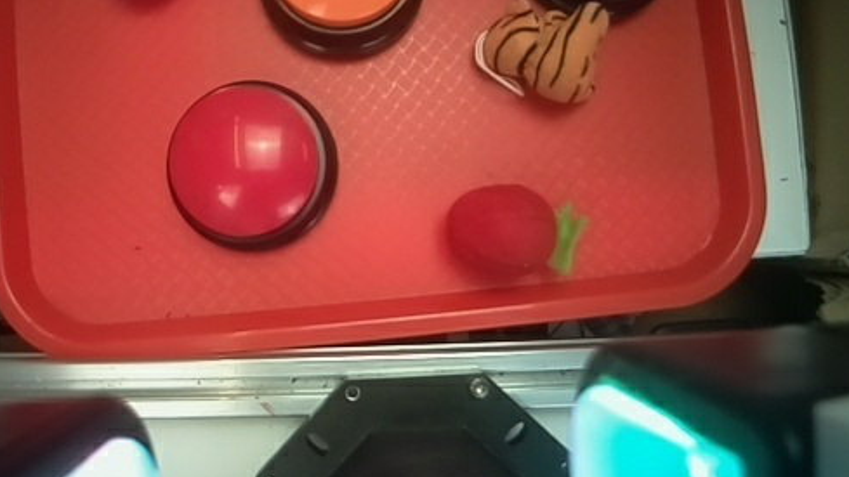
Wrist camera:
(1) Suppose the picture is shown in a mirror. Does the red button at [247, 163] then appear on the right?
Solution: Yes
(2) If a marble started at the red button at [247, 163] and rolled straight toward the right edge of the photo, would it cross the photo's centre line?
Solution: Yes
